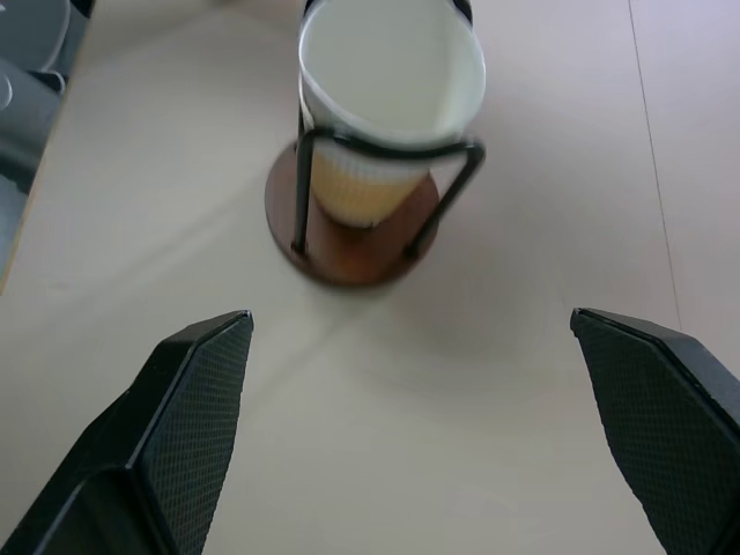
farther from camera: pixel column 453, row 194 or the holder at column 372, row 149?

pixel column 453, row 194

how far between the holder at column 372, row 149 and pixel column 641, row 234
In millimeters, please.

252mm

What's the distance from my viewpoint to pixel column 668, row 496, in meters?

0.071m

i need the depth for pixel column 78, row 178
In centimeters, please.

25.2cm

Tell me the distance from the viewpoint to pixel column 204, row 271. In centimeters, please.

25.1cm

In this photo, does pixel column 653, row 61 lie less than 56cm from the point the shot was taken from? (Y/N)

Y

